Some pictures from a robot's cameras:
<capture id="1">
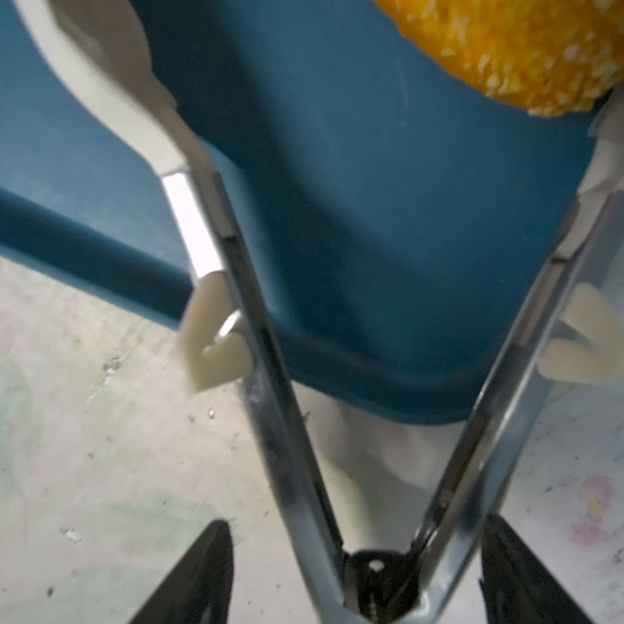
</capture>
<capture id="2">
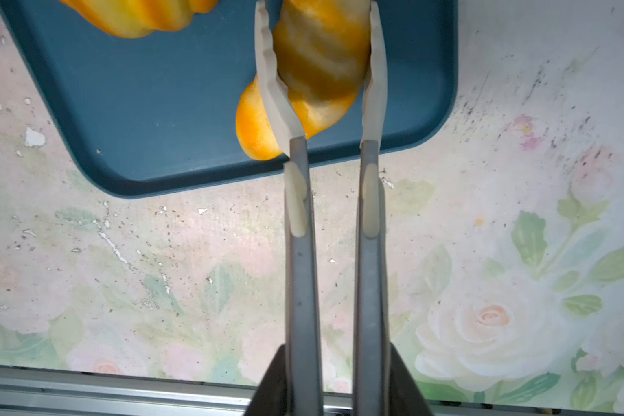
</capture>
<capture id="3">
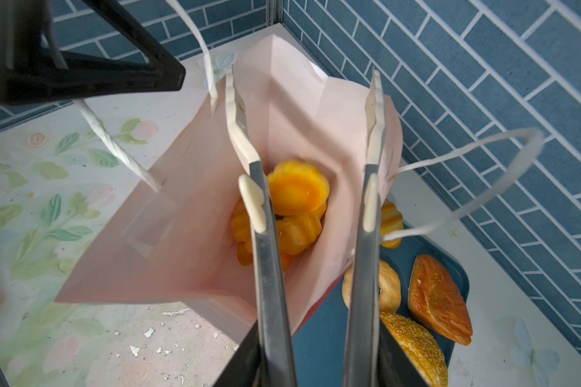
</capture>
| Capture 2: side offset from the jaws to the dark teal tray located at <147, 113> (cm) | left 12.8 |
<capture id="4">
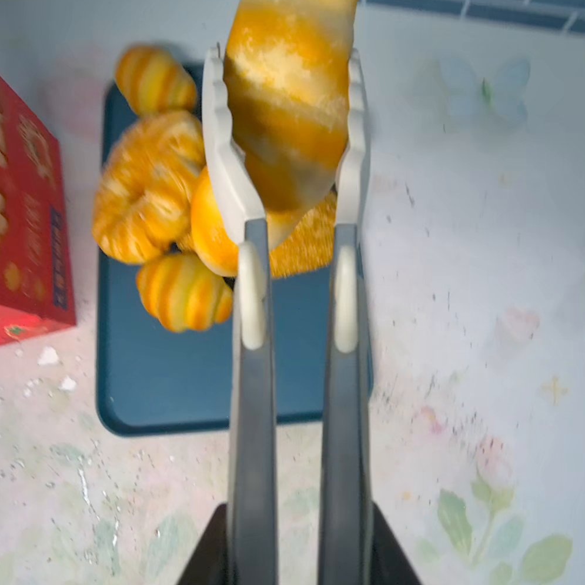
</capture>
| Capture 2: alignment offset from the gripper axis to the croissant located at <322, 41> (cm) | left 0.3, then up 9.2 |
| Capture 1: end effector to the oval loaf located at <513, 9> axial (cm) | 2.4 |
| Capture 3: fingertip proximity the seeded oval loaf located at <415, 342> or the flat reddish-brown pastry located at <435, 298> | seeded oval loaf |
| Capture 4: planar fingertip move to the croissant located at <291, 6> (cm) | right 0.2, then up 11.0 |
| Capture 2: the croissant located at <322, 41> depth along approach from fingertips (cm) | 8.8 |
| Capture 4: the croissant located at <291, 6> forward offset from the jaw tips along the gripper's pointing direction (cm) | 10.8 |
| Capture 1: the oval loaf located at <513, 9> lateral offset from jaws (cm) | right 3.0 |
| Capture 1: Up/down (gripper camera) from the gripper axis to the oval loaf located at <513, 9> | up |
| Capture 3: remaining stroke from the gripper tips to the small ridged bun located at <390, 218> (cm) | 28.0 |
